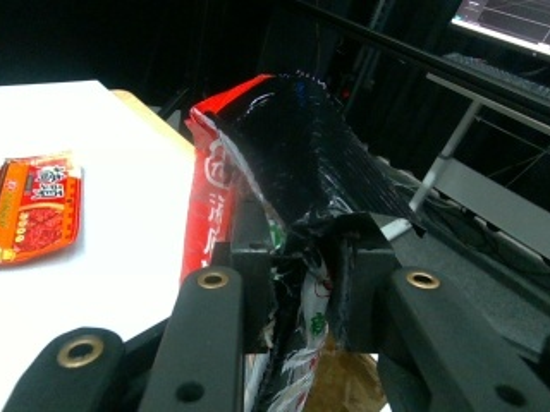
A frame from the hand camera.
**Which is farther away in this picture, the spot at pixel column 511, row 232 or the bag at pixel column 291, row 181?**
The spot at pixel column 511, row 232

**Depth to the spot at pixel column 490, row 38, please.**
About 132.5 cm

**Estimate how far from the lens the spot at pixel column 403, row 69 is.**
About 202.5 cm

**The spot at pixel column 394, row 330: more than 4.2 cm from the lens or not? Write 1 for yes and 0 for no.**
1

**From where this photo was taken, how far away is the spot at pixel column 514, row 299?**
About 160.5 cm

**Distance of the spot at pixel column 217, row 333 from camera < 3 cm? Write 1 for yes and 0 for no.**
0

